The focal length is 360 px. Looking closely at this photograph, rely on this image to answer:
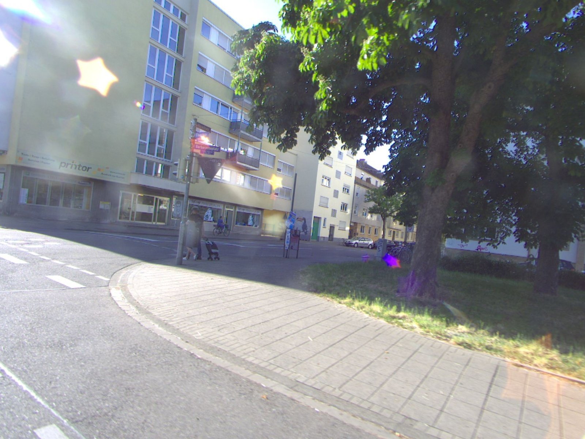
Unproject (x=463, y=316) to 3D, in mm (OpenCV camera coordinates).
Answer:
(3227, 1763, 6559)

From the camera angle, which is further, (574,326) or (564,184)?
(564,184)

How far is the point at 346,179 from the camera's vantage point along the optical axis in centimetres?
5551

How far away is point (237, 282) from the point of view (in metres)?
8.10

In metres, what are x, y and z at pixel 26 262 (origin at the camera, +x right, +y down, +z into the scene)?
(-5.90, 0.92, 8.47)

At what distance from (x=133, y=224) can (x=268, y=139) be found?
2037cm

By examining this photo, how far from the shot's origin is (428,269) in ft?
26.9

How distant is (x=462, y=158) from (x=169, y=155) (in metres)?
29.7

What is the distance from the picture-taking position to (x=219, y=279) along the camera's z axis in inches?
325

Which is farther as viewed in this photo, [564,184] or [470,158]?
[564,184]

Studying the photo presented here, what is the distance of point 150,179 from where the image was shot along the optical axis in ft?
95.6

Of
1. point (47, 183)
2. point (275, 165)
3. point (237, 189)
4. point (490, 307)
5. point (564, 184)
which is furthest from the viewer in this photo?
point (275, 165)

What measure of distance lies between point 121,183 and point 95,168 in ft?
6.93

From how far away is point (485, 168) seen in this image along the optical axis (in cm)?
1412

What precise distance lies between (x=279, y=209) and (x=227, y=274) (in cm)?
3844

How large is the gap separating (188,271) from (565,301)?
11.5m

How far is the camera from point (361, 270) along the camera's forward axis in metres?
13.3

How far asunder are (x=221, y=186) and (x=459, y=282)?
27.8 m

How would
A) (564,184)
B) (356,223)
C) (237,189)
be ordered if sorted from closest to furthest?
1. (564,184)
2. (237,189)
3. (356,223)

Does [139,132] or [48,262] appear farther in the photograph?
[139,132]

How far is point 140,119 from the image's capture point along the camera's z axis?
30514mm

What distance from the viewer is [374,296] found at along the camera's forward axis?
24.8 ft

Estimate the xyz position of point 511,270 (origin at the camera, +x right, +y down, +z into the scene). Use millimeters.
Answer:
(11127, 2477, 17526)
